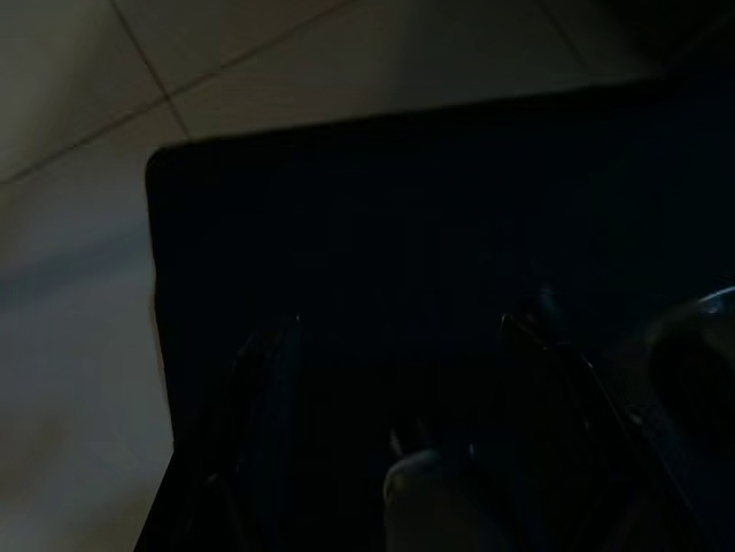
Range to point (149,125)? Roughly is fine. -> Somewhere near 28 in.
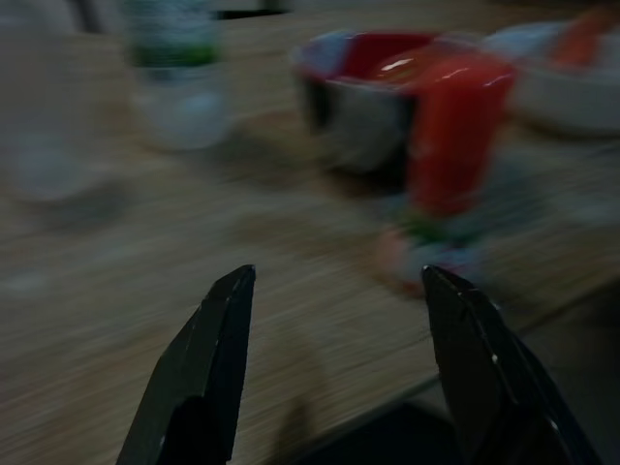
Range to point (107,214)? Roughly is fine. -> Somewhere near 9 in.
